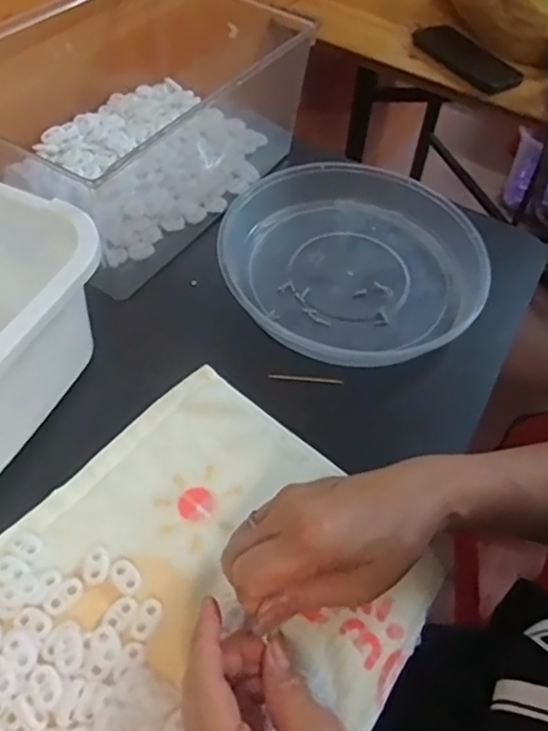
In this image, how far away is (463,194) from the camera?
1689mm

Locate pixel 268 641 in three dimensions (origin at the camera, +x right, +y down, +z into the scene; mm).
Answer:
(-2, 147, 345)

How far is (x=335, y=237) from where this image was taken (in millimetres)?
579

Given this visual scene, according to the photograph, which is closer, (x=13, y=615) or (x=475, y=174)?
(x=13, y=615)

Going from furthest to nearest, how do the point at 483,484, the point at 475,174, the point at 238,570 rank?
the point at 475,174
the point at 483,484
the point at 238,570

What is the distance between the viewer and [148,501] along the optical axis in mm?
426

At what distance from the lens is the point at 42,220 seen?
42.0 cm

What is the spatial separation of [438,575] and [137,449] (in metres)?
0.225

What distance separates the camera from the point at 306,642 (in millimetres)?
376

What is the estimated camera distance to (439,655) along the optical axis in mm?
931

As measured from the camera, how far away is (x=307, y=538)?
31.8 cm

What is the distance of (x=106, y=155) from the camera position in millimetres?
590

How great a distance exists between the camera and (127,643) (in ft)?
1.217

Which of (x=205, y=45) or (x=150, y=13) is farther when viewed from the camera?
(x=205, y=45)

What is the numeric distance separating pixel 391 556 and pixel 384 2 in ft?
3.443

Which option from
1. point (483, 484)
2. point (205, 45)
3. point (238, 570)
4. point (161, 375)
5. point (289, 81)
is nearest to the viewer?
point (238, 570)

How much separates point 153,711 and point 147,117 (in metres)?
0.525

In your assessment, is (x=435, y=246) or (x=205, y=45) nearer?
(x=435, y=246)

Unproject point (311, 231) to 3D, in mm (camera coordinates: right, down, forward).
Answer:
(38, -135, 596)

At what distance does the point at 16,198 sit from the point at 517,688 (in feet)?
1.386

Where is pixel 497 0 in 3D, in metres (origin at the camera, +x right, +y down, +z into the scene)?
(0.320, -0.524, 0.808)

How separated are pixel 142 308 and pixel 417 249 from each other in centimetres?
26.7

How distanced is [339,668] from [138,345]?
29.2 centimetres
